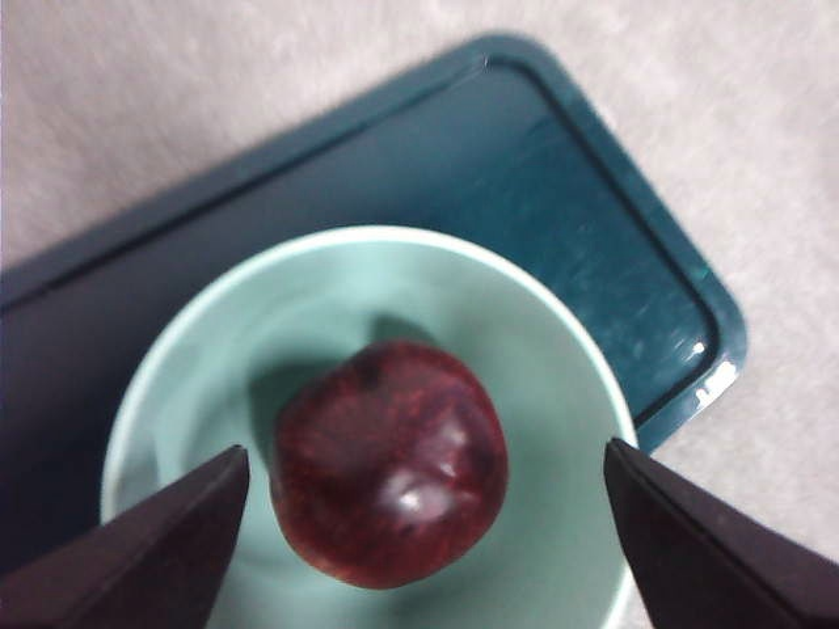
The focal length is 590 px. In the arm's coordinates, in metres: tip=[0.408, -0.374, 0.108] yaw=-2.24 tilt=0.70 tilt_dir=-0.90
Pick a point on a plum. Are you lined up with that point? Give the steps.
Plum: pixel (390, 464)
Spot straight below the gripper: (421, 464)
Offset right in the image ≈ -0.008 m
Offset up in the image ≈ 0.000 m
Image right, in the arm's axes = (cos(yaw), sin(yaw)) = (cos(-2.24), sin(-2.24)) = (-0.620, -0.784)
Image up, in the arm's axes = (-sin(yaw), cos(yaw)) = (0.784, -0.620)
Move = offset right × image right + offset up × image up = -0.008 × (-0.620, -0.784) + 0.000 × (0.784, -0.620) = (0.005, 0.006) m
New position = tip + move = (0.408, -0.374) + (0.005, 0.006) = (0.413, -0.368) m
Distance to move = √(0.005² + 0.006²) = 0.008 m
Lined up (within 0.02 m)? 0.008 < 0.02, so yes
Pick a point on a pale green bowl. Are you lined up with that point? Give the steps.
Pale green bowl: pixel (551, 380)
Spot straight below the gripper: (421, 464)
Offset right in the image ≈ 0.039 m
Offset up in the image ≈ 0.025 m
Image right, in the arm's axes = (cos(yaw), sin(yaw)) = (cos(-2.24), sin(-2.24)) = (-0.620, -0.784)
Image up, in the arm's axes = (-sin(yaw), cos(yaw)) = (0.784, -0.620)
Move = offset right × image right + offset up × image up = 0.039 × (-0.620, -0.784) + 0.025 × (0.784, -0.620) = (-0.005, -0.046) m
New position = tip + move = (0.408, -0.374) + (-0.005, -0.046) = (0.403, -0.420) m
Distance to move = √((-0.005)² + (-0.046)²) = 0.046 m
Lined up (within 0.02 m)? 0.046 ≥ 0.02, so no
